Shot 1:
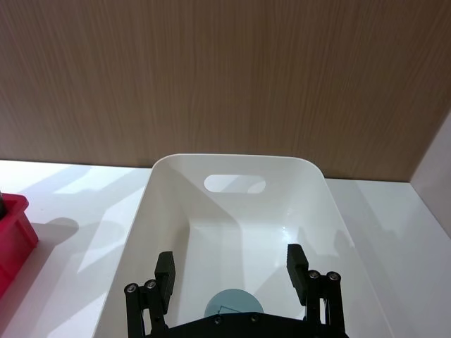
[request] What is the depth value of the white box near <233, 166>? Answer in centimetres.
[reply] 34.2 cm
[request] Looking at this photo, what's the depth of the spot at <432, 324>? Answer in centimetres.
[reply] 29.9 cm
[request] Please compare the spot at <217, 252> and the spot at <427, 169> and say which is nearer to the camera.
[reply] The spot at <217, 252>
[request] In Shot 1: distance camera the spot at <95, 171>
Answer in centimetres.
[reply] 49.4 cm
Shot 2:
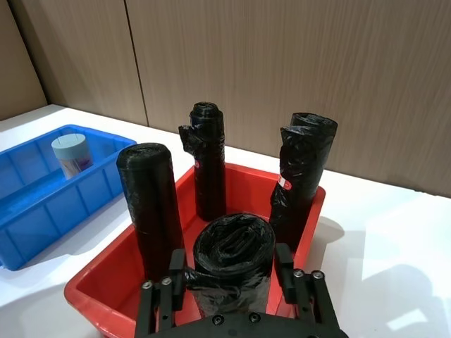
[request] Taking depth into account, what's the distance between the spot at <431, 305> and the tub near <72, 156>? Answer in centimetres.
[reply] 49.3 cm
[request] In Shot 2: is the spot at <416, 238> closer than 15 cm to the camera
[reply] No
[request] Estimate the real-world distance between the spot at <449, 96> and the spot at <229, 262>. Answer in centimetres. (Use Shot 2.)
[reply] 39.4 cm
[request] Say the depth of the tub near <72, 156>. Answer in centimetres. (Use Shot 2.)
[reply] 42.2 cm
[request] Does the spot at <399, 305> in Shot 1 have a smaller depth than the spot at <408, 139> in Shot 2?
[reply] Yes
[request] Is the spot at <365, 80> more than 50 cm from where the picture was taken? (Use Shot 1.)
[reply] No
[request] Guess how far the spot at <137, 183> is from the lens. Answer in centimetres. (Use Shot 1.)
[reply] 47.1 cm
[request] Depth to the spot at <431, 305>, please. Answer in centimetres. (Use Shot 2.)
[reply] 28.4 cm
